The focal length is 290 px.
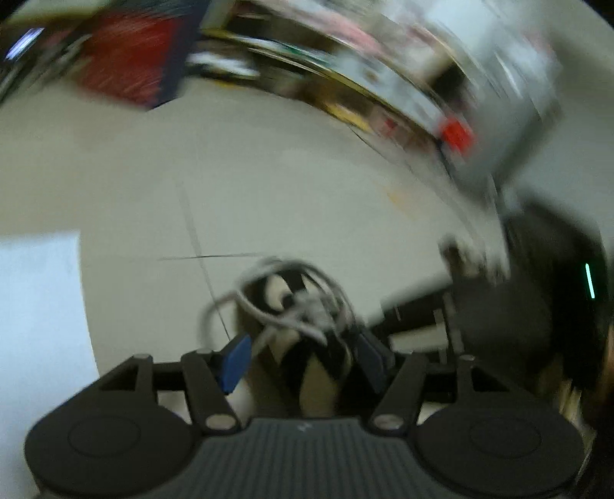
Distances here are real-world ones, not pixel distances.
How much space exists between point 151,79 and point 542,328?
700 millimetres

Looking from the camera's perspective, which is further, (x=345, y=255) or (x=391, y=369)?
(x=345, y=255)

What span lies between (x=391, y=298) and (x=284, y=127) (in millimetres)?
614

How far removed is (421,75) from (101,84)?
1.40 m

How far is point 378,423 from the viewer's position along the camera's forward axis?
0.06 meters

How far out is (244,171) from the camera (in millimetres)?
491

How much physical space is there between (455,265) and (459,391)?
65.2cm

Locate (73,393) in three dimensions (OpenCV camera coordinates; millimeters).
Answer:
(-179, 95, 152)

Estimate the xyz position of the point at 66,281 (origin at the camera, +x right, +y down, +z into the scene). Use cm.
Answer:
(-22.7, 1.0, 20.4)

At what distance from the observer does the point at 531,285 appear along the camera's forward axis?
0.12 m

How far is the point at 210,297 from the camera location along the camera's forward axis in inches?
11.17

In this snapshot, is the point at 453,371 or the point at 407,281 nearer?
the point at 453,371

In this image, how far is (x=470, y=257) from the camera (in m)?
0.63

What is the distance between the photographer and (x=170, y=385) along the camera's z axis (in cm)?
8.5

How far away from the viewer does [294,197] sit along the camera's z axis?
510mm

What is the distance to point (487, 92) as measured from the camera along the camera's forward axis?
1.52 meters

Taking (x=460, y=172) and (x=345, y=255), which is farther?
(x=460, y=172)
